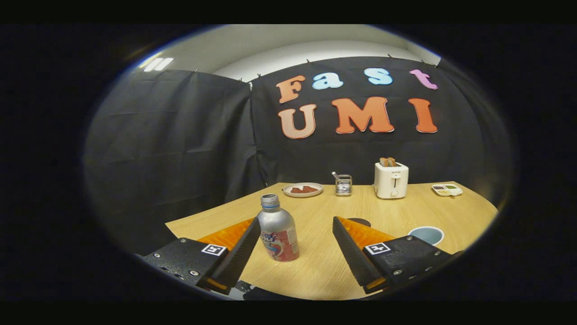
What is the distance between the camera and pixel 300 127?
43.18 inches

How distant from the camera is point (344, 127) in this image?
91.4 cm

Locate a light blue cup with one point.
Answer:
[426, 234]

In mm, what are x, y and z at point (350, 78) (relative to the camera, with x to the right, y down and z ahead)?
(405, -732, 803)

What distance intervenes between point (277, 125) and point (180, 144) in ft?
2.628

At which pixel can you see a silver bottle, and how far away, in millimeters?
(277, 230), 231 millimeters

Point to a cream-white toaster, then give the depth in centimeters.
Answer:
(391, 180), 50.5 centimeters

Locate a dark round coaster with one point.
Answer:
(359, 220)

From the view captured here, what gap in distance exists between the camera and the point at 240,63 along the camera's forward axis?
1.407 m

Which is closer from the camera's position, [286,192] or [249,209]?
[249,209]

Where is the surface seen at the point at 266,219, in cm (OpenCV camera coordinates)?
(-4.4, 9.8, 23.4)

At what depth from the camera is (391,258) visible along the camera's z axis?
5.3cm

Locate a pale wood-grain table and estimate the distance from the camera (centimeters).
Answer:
(405, 207), 40.6 centimeters

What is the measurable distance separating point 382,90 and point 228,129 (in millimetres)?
1224

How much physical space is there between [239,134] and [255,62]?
1117 millimetres

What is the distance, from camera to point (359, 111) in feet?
2.735

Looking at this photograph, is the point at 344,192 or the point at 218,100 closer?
the point at 344,192

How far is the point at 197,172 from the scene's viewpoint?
0.900 meters

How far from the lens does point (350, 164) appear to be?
0.934m

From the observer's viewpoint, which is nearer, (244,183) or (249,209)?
(249,209)

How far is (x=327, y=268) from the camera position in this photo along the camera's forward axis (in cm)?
21.8

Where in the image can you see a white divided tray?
(447,189)

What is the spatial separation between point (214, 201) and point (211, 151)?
443 millimetres
